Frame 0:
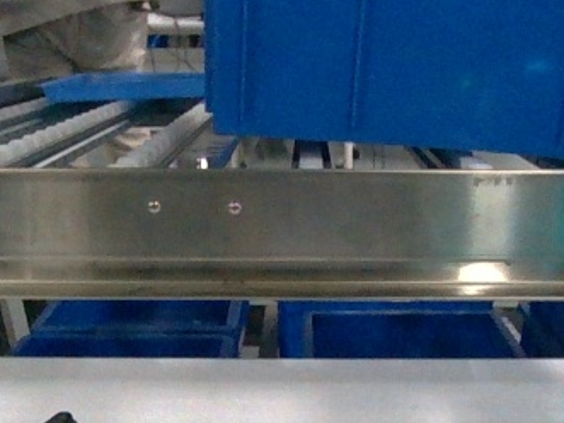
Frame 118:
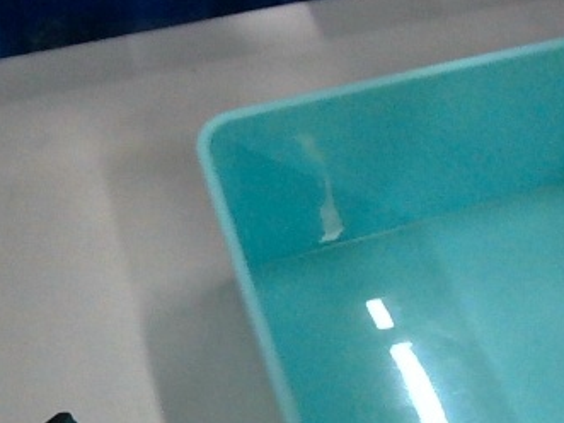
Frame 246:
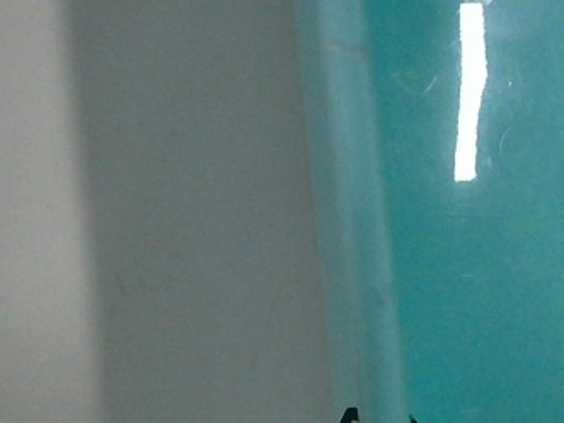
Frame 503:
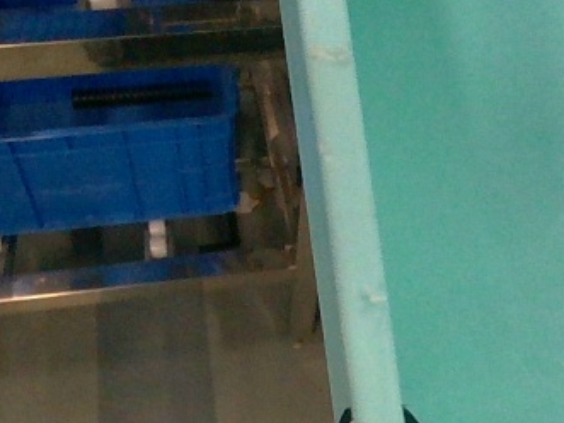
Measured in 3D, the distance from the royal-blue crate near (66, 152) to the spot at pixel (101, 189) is sixty-nine millimetres.
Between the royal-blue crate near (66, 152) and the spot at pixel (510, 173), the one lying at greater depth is the royal-blue crate near (66, 152).
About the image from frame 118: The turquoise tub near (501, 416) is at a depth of two hundred eighty-two millimetres.
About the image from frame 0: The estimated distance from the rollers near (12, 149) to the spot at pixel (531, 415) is five hundred eighty-four millimetres.
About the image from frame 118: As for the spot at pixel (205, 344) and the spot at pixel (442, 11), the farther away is the spot at pixel (442, 11).
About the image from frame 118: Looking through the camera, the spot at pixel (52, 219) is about three hundred thirty-eight millimetres away.
